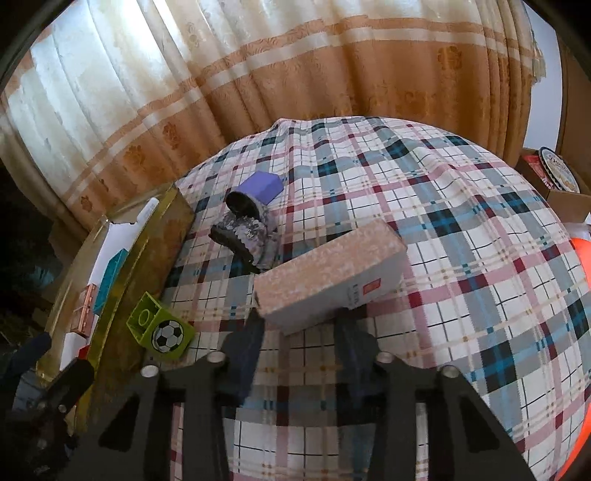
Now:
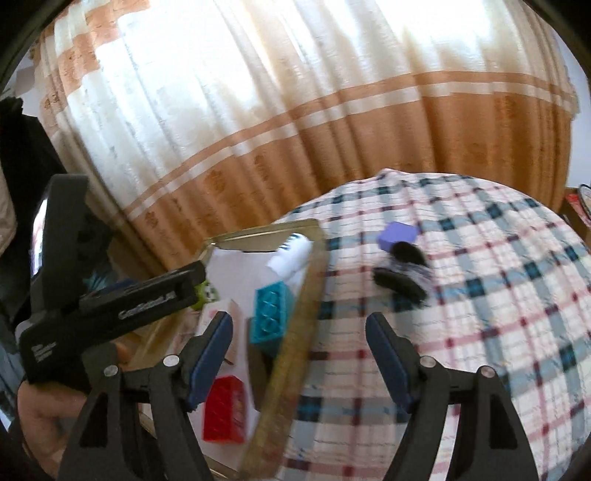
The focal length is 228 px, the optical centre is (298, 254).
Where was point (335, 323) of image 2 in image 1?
[178, 291]
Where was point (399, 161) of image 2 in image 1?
[310, 112]
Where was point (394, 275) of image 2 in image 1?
[225, 233]
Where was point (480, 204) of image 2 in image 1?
[379, 143]
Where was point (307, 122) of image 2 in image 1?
[212, 84]
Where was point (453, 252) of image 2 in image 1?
[323, 200]
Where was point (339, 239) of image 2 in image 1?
[208, 199]
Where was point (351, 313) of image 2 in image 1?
[193, 279]
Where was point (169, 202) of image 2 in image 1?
[99, 184]
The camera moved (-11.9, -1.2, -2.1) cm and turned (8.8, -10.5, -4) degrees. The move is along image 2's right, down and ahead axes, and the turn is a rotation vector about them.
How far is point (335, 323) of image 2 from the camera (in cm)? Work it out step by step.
In image 1: (178, 291)
Lens distortion: too large to triangulate
Depth ≈ 22.3 cm
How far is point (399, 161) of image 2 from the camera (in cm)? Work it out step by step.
In image 1: (310, 112)
Lens distortion: too large to triangulate
Depth ≈ 49.5 cm
